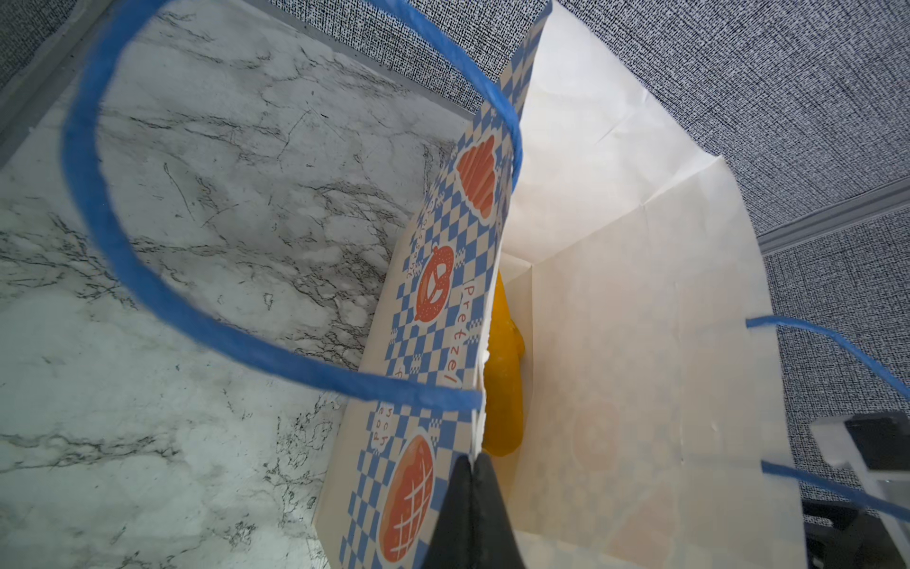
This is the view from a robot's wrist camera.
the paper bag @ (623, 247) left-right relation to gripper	right
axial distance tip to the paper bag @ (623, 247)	18.0 cm
